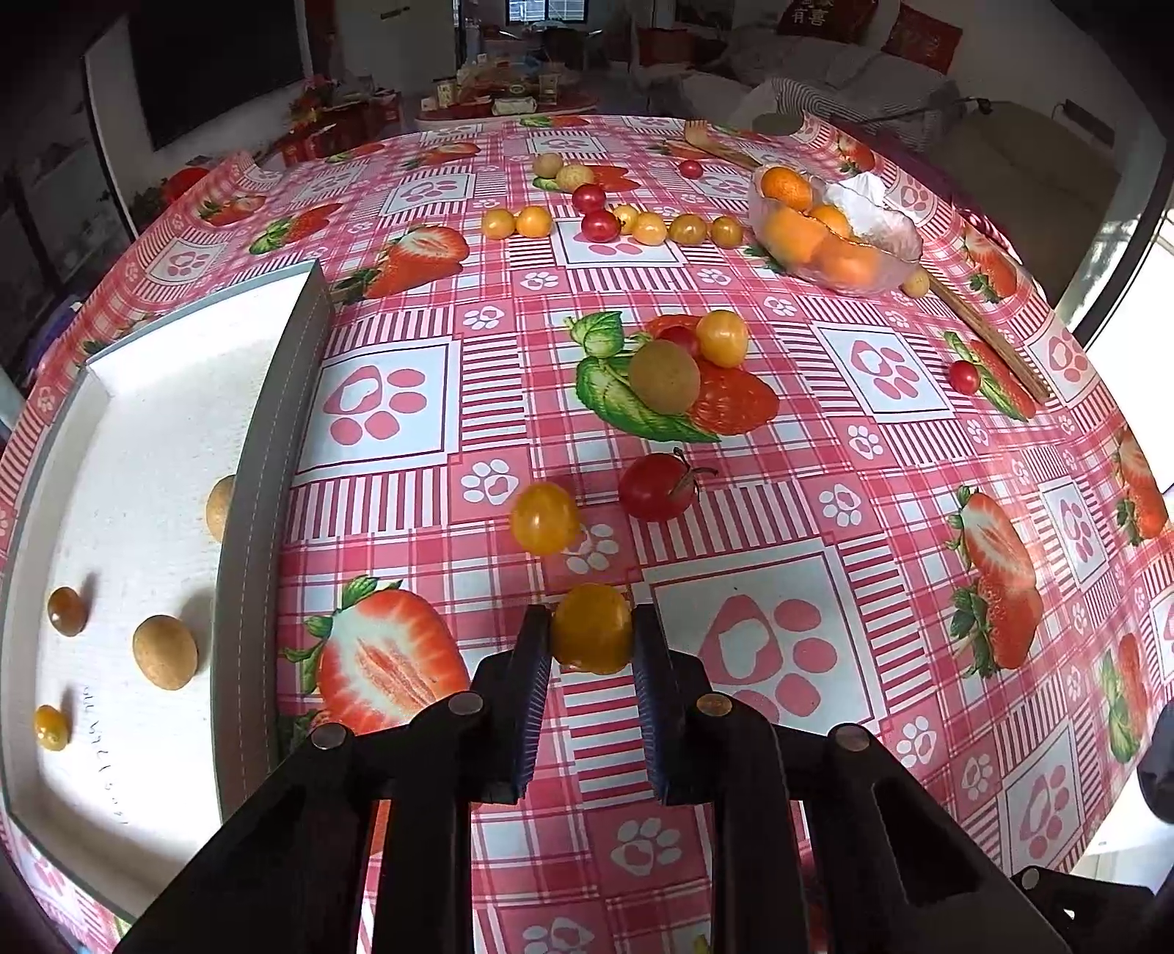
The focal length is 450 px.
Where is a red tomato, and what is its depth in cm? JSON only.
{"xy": [658, 488], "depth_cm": 13.4}
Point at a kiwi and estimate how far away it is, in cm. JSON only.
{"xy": [662, 372], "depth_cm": 15.4}
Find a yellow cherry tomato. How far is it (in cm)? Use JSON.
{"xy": [723, 339], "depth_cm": 17.3}
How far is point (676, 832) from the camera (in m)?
0.099
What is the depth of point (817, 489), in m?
0.156
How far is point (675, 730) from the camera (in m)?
0.074
